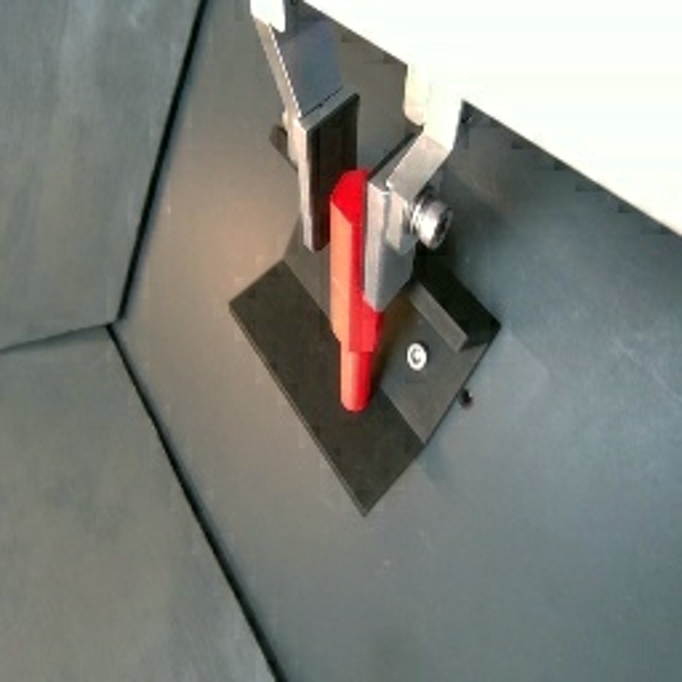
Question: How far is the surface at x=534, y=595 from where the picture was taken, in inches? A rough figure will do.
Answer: 7 in.

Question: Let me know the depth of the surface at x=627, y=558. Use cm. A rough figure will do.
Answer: 16 cm.

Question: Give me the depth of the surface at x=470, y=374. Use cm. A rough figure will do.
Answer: 19 cm.

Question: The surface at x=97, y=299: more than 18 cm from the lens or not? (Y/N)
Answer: Y.

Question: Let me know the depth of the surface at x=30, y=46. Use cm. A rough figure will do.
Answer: 30 cm.

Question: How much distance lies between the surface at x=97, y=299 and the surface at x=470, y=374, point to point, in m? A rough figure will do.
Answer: 0.33 m.

